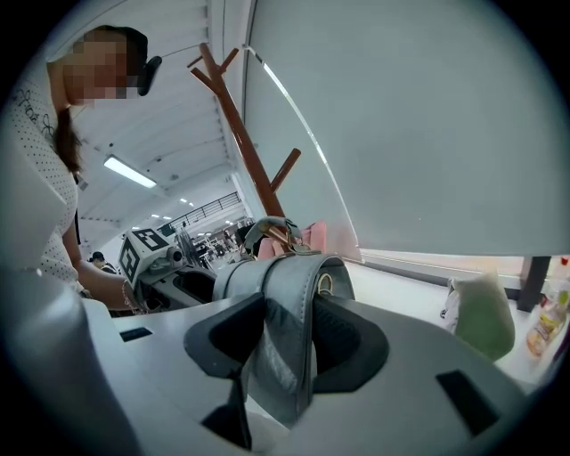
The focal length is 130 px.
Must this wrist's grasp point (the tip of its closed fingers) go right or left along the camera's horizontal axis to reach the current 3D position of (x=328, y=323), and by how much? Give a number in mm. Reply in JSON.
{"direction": "right", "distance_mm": 32}

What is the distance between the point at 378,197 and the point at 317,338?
1.997 feet

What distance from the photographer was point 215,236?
4.635m

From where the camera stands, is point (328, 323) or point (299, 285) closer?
point (328, 323)

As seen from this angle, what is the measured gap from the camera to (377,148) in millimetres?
414

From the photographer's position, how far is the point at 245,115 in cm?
154.1

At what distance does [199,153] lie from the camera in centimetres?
228.1

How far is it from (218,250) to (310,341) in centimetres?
530.0

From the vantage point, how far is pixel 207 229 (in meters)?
4.679

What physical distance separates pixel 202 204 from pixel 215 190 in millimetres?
788

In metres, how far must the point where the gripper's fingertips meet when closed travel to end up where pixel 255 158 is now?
0.246

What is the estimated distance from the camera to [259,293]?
0.308ft

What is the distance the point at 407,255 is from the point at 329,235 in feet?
1.927

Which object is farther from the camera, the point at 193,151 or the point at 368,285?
the point at 193,151

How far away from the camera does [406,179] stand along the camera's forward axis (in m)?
0.367

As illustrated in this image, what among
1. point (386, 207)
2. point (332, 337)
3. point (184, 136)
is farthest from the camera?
point (184, 136)

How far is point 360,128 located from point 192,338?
0.678m

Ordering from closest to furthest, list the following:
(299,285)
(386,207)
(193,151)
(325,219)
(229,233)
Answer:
1. (299,285)
2. (386,207)
3. (325,219)
4. (193,151)
5. (229,233)

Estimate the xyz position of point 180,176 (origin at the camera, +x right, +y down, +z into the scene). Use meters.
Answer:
(-2.454, -1.158, 2.556)

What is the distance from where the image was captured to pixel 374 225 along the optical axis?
588mm

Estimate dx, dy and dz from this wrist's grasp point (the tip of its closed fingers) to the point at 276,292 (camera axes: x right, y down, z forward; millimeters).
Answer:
(0, -3, -10)

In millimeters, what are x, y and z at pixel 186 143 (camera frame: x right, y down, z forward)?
(-1751, -1460, 1834)

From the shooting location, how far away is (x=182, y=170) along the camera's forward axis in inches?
94.84

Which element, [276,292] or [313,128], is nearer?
[276,292]

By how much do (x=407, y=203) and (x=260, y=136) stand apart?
5.270ft

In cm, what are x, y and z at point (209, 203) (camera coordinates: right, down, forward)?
(-280.1, -84.8, 453.2)

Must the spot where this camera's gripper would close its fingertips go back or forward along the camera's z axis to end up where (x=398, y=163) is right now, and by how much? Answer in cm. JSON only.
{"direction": "forward", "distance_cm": 26.3}
